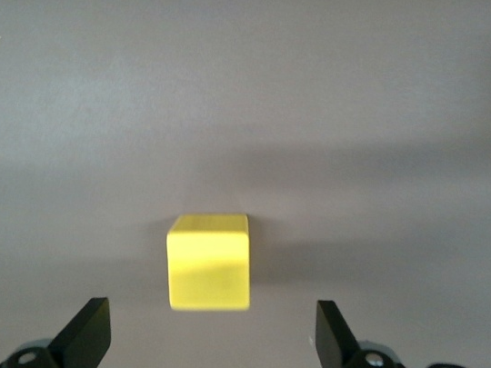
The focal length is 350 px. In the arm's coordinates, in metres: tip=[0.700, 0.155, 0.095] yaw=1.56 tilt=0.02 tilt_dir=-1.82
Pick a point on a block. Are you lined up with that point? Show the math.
Block: pixel (208, 262)
Going straight down, the gripper lands at: (222, 270)
Gap right in the image ≈ -0.008 m
Gap up in the image ≈ 0.005 m
Image right, in the arm's axes = (cos(yaw), sin(yaw)) = (cos(1.56), sin(1.56)) = (0.011, 1.000)
Image up, in the arm's axes = (-sin(yaw), cos(yaw)) = (-1.000, 0.011)
Move = gap right × image right + gap up × image up = -0.008 × (0.011, 1.000) + 0.005 × (-1.000, 0.011) = (-0.005, -0.008) m
Target = tip + move = (0.700, 0.155) + (-0.005, -0.008) = (0.695, 0.147) m
Distance to move = √((-0.005)² + (-0.008)²) = 0.009 m
Lined up (within 0.02 m)? 0.009 < 0.02, so yes
